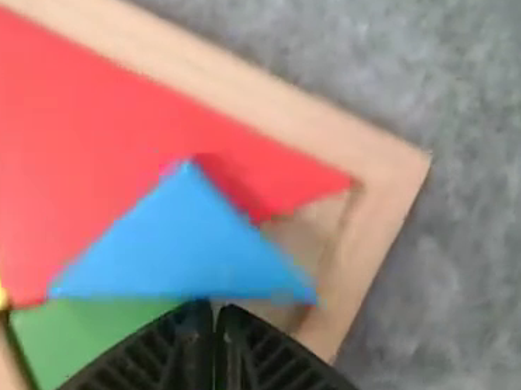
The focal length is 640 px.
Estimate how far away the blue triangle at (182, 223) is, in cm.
12.2
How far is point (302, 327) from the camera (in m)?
0.130
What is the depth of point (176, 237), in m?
0.118
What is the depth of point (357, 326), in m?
0.137
